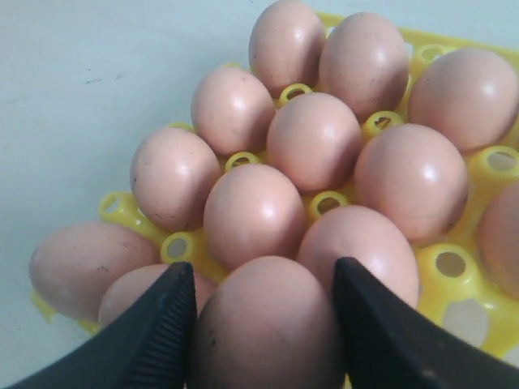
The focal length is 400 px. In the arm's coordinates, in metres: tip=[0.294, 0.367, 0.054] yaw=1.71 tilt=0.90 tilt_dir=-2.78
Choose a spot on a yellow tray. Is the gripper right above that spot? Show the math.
Yellow tray: at (122, 206)
Going straight down, the gripper lands at: (263, 290)
Gap right in the picture ≈ -0.077 m
Gap up in the picture ≈ 0.052 m
Picture right, in the arm's axes = (cos(yaw), sin(yaw)) = (cos(1.71), sin(1.71)) = (-0.139, 0.990)
Picture up, in the arm's axes = (-sin(yaw), cos(yaw)) = (-0.990, -0.139)
Move = gap right × picture right + gap up × picture up = -0.077 × (-0.139, 0.990) + 0.052 × (-0.990, -0.139) = (-0.041, -0.083) m
Target = tip + move = (0.294, 0.367) + (-0.041, -0.083) = (0.253, 0.284) m
Distance to move = √((-0.041)² + (-0.083)²) = 0.093 m
Lined up (within 0.02 m)? 0.093 ≥ 0.02, so no
